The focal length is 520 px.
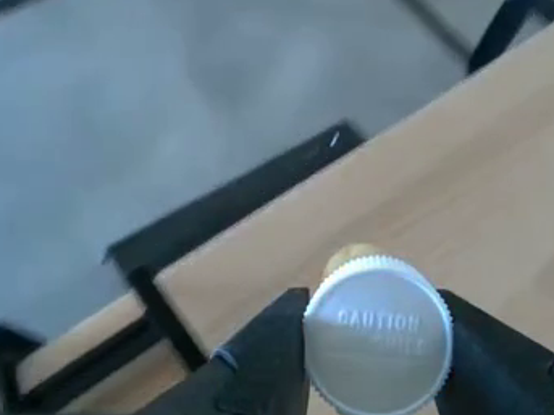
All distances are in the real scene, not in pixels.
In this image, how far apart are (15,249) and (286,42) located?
2.946ft

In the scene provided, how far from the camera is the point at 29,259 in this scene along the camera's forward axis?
49.46 inches

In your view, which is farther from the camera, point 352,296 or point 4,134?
point 4,134

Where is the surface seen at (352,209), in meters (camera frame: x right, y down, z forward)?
(0.042, 0.001, 0.287)

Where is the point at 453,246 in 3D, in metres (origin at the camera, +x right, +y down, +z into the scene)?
(0.097, 0.021, 0.279)

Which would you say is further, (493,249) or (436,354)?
(493,249)

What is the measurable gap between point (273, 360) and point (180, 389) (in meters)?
0.014

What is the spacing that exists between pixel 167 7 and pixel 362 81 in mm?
610

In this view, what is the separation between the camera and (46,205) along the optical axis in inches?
51.51

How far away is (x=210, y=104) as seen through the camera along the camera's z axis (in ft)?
4.729

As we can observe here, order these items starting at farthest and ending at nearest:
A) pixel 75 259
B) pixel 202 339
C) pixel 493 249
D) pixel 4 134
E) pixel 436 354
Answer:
pixel 4 134 → pixel 75 259 → pixel 493 249 → pixel 202 339 → pixel 436 354

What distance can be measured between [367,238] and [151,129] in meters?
1.203

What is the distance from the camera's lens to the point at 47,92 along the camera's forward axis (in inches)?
56.65

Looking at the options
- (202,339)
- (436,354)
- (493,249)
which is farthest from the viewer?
(493,249)

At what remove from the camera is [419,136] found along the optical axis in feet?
1.011

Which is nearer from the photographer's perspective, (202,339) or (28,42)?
(202,339)

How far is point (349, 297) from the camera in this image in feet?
0.289

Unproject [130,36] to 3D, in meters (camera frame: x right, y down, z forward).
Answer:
(-0.406, -0.478, 1.525)

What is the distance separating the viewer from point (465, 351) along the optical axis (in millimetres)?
79

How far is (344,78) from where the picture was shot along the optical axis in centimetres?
149.8

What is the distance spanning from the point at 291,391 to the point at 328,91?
4.768 feet

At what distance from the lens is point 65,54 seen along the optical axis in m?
1.492

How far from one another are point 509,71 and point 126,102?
1.245m
